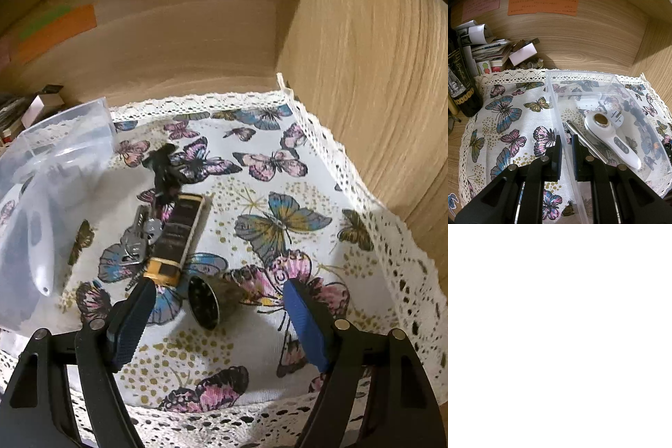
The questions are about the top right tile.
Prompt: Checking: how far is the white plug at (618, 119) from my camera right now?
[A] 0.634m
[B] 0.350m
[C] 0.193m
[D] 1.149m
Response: [C] 0.193m

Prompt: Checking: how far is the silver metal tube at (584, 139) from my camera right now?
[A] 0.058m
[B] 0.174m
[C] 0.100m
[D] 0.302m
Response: [B] 0.174m

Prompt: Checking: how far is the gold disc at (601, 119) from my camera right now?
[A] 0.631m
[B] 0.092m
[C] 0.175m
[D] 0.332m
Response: [C] 0.175m

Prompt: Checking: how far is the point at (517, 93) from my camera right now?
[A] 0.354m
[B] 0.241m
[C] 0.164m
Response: [B] 0.241m

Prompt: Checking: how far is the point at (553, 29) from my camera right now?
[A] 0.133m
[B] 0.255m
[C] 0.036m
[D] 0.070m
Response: [B] 0.255m

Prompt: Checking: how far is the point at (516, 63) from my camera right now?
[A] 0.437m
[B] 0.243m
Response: [B] 0.243m

